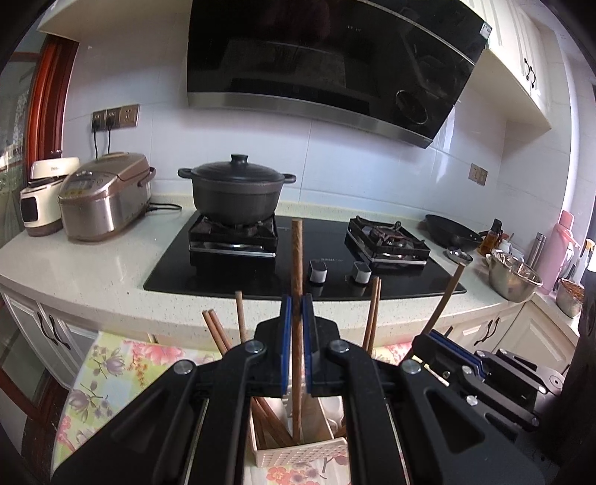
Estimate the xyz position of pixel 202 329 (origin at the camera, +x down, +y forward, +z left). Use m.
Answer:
(0.133, 0.324, 0.148)

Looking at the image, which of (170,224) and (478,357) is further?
(170,224)

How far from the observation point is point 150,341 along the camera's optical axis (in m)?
0.36

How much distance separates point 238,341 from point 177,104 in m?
0.80

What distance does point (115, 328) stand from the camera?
32.6cm

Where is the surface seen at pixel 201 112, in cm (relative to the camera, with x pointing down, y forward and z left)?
(-47.3, 67.1, 34.0)

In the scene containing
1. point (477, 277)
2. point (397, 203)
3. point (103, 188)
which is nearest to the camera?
point (103, 188)

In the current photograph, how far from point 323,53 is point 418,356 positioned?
71.1 cm

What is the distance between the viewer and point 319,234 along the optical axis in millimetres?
708

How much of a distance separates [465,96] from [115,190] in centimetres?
148.7

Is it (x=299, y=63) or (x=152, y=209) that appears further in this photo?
(x=152, y=209)

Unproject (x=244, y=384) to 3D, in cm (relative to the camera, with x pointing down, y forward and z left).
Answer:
(4.4, 6.2, 1.7)

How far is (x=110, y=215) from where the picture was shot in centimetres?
45.3

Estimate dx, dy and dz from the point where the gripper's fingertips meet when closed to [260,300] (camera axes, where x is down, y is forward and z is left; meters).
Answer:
(0.063, 0.272, 0.065)

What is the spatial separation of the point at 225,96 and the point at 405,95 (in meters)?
0.58

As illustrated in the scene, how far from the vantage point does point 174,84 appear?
23.39 inches

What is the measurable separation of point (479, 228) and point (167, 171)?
167.7 centimetres

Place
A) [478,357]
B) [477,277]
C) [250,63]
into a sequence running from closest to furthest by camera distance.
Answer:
1. [478,357]
2. [250,63]
3. [477,277]

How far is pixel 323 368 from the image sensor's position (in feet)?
0.23

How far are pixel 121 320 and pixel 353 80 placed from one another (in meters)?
0.83

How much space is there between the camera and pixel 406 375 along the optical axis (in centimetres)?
6.0

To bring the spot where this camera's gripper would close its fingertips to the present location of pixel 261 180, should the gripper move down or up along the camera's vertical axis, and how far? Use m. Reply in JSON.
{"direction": "up", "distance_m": 0.176}

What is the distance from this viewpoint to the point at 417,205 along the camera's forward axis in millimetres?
971

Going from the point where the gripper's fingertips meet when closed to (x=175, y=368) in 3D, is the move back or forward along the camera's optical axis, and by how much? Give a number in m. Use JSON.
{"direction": "back", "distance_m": 0.066}

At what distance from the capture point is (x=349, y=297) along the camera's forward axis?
44.4 centimetres

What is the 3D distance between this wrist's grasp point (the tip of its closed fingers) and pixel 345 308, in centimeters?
30.9

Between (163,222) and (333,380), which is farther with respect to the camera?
(163,222)
